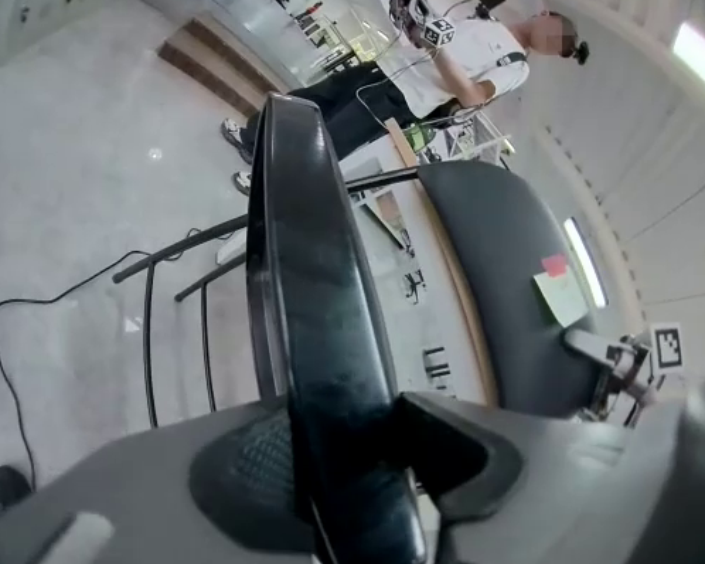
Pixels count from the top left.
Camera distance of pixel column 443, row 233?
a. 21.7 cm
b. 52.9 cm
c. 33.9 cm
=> c
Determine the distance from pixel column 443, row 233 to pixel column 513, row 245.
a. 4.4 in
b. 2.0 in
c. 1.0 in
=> a
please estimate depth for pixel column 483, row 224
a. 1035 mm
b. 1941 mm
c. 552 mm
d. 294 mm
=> d
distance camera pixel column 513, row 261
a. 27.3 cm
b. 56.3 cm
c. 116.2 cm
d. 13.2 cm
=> a
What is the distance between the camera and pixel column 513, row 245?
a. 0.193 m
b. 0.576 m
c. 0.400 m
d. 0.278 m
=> d
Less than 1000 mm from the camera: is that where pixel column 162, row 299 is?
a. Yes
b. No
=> a
